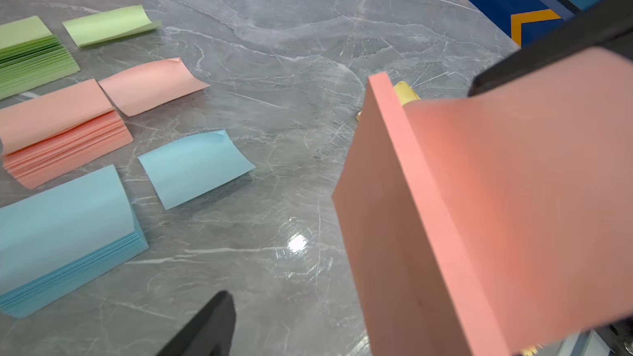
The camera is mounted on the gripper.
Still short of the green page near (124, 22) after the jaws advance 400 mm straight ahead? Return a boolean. false
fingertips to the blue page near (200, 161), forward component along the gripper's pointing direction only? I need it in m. approx. 0.16 m
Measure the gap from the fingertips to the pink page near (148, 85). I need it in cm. approx. 30 cm
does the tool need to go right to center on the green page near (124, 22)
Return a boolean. false
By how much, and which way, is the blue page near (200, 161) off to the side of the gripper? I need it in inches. left 5 in
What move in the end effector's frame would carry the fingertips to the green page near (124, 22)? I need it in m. left 0.24 m, up 0.07 m and forward 0.27 m
